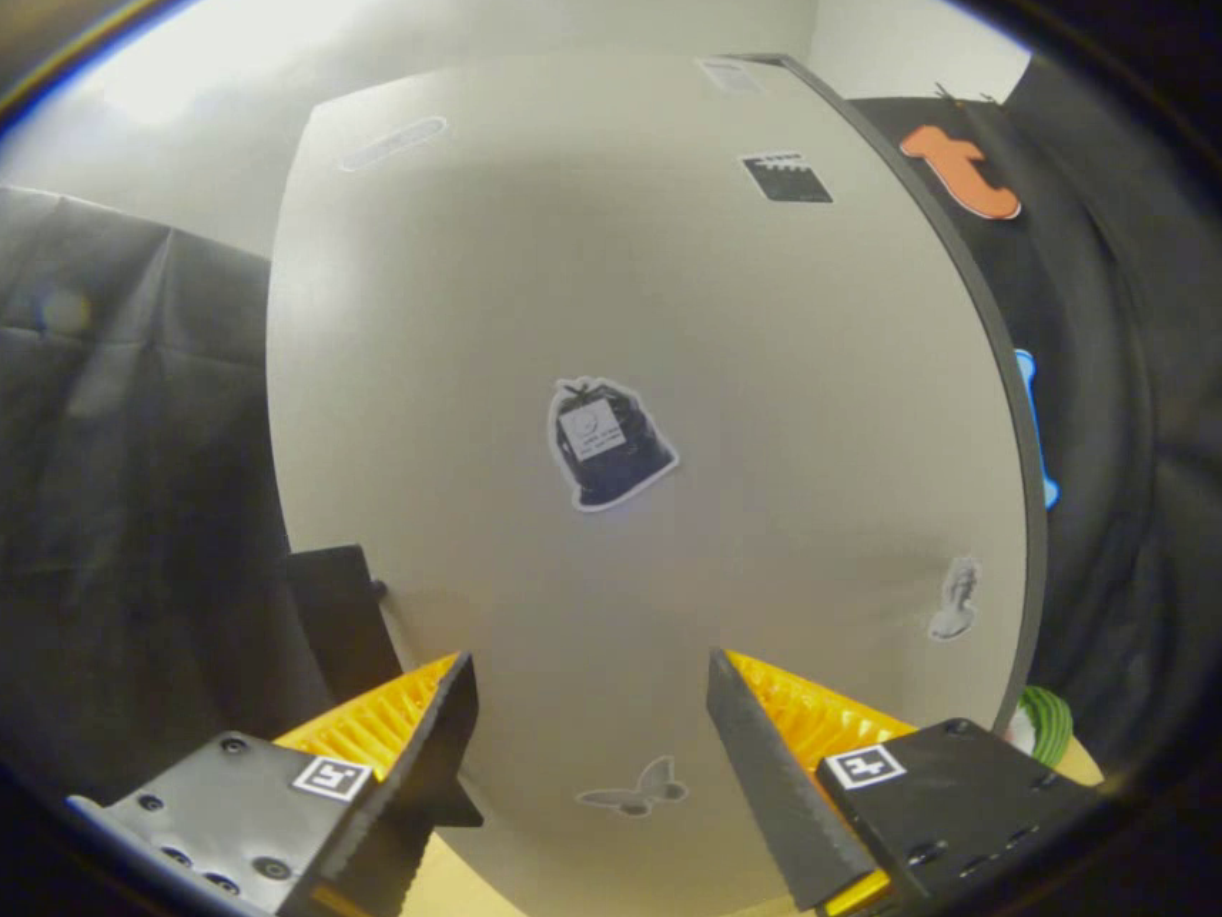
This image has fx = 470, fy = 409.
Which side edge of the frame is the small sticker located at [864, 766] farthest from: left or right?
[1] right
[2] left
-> 2
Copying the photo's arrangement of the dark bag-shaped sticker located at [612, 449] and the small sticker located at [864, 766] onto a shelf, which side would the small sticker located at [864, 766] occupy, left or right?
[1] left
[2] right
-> 2
